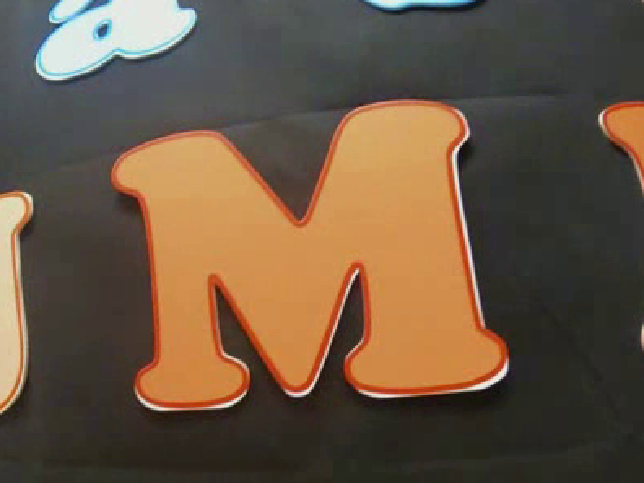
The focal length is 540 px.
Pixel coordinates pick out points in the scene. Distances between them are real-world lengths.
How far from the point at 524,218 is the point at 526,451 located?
0.796ft

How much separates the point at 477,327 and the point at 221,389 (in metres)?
0.26

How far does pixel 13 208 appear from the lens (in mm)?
618

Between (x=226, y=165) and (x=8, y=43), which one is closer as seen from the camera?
(x=226, y=165)

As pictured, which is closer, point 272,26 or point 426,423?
point 426,423

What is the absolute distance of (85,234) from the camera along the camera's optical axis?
0.58 meters

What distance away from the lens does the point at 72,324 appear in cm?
55.5

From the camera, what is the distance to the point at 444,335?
466 mm

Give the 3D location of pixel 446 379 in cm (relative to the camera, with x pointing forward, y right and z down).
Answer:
(45.8, 11.9, 13.4)

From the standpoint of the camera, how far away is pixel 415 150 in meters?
0.52

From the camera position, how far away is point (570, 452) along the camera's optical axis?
1.409ft

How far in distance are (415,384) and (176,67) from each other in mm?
506

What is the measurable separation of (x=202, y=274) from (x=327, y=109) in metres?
0.24

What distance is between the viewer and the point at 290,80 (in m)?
0.58

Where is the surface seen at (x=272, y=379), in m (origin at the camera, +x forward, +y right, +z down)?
(0.495, -0.046, 0.153)

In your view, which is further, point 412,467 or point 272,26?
point 272,26

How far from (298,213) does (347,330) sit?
138 mm

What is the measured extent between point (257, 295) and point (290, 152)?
174mm

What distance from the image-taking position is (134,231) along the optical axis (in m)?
0.56

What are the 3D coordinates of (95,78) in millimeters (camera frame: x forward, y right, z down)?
(659, -292, -274)

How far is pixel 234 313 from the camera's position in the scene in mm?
516
